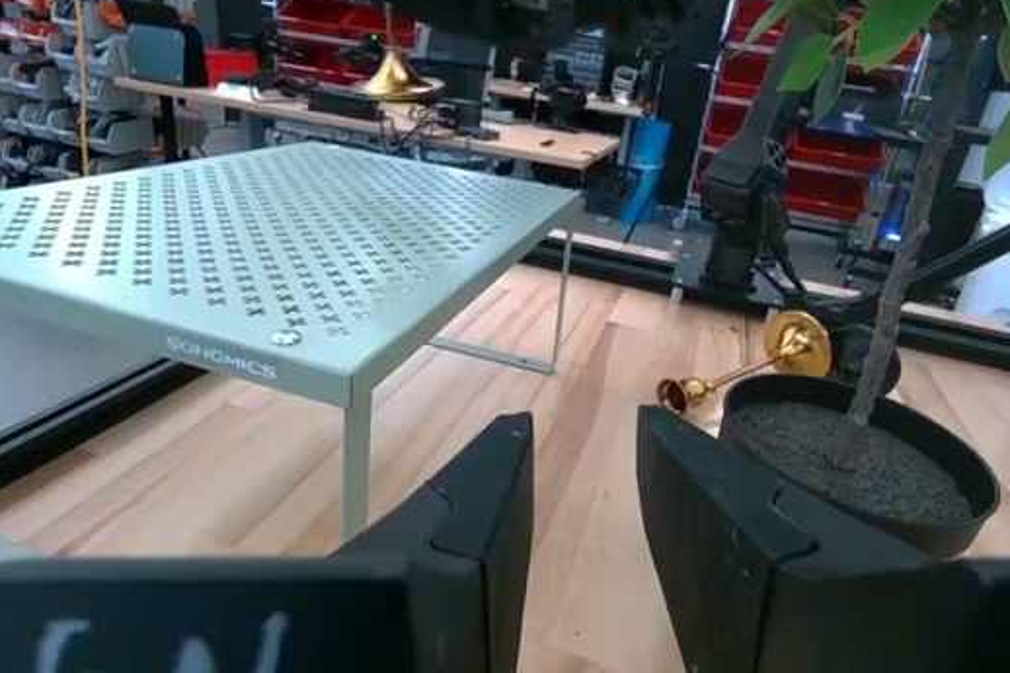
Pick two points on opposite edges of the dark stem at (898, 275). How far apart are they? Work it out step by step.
Physical span ≈ 18.7 cm
Edge pixels: (843, 466), (970, 30)
Span in the image = √((970 - 843)² + (466 - 30)²) = 454 px
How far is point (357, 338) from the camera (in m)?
0.204
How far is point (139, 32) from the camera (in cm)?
224.2
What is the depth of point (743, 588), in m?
0.065
